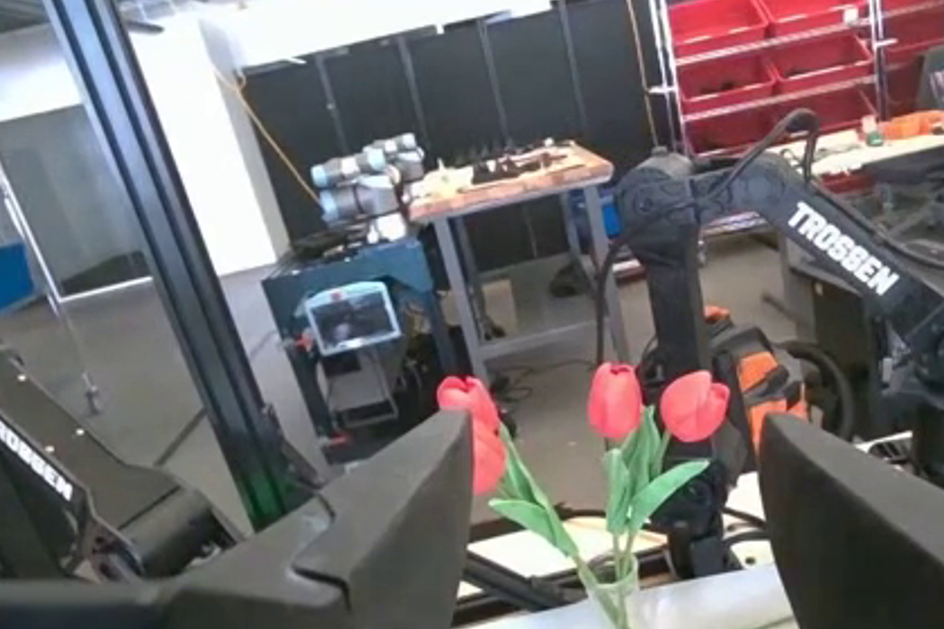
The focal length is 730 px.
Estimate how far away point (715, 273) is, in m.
3.89
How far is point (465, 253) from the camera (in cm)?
282.8
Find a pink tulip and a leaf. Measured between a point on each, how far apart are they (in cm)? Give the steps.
Pink tulip: pixel (611, 409), depth ≈ 45.9 cm
Leaf: pixel (656, 490), depth ≈ 49.7 cm
Offset across the image ≈ 6.9 cm
Depth offset = 49.7 - 45.9 = 3.8 cm
Distance = √(offset across the image² + depth offset²) = √(6.9² + 3.8²) = 7.9 cm
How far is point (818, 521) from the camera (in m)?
0.09
